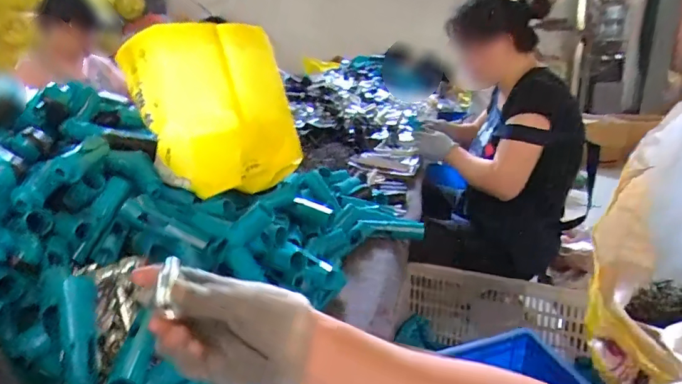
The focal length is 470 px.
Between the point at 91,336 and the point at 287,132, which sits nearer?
the point at 91,336

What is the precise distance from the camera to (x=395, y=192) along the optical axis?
111.2 cm

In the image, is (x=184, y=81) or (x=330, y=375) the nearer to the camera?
(x=330, y=375)

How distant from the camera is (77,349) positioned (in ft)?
1.45

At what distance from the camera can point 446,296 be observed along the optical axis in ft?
4.47

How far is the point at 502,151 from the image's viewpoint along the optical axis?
1.25m

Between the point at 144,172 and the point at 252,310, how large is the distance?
418 millimetres

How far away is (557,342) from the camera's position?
3.995ft

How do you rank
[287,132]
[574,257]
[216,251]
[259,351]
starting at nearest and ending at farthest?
[259,351], [216,251], [287,132], [574,257]

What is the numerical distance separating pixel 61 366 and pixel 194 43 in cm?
44.0

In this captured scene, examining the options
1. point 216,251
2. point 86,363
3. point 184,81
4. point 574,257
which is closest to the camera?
point 86,363

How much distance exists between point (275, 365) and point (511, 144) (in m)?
1.03

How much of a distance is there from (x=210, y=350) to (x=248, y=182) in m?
0.40

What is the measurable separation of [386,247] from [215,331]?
51.8 cm

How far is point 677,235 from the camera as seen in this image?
2.733 ft

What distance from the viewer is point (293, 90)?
2074 mm

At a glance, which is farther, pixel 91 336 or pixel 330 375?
pixel 91 336

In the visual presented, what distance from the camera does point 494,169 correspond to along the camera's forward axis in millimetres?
1314

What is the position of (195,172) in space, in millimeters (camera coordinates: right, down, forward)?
(-212, -28, 688)

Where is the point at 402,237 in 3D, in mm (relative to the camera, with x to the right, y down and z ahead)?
(112, 83, 862)

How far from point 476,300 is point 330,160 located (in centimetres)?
58.8

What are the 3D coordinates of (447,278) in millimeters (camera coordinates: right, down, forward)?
(305, 248, 1346)

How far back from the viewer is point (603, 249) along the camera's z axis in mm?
706
